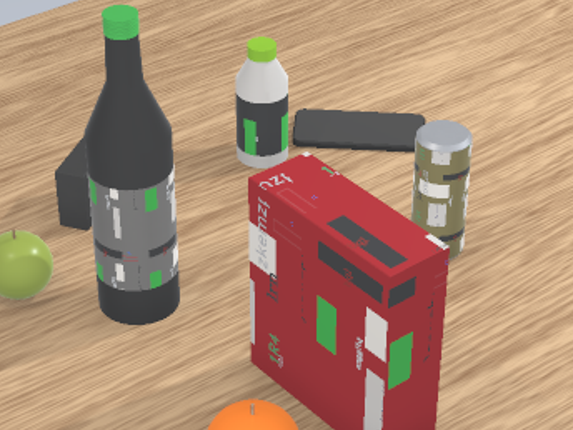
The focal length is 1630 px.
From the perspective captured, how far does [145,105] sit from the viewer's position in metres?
1.395

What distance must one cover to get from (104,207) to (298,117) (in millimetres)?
403

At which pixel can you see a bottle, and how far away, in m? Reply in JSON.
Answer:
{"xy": [262, 107], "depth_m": 1.675}

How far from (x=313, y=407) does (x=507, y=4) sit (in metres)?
0.793

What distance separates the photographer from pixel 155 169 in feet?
4.640

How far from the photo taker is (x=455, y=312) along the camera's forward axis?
1.518 metres

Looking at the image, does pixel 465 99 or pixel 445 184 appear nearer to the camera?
pixel 445 184

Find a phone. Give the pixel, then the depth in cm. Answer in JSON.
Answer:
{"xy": [355, 130], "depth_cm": 176.3}

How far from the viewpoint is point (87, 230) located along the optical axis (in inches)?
63.90

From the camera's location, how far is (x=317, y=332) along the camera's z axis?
1.348 meters

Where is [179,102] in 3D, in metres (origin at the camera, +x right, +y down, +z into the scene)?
(-0.120, -0.125, 1.825)

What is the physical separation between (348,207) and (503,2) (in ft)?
2.593

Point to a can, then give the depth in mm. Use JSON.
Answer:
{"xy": [442, 180], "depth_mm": 1524}

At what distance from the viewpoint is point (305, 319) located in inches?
53.33

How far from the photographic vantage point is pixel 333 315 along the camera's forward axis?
131.7 centimetres

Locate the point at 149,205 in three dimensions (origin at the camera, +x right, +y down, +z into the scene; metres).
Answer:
(-0.120, -0.008, 1.430)

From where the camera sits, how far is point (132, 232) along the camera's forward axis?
1.442m

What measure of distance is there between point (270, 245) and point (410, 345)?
5.91 inches
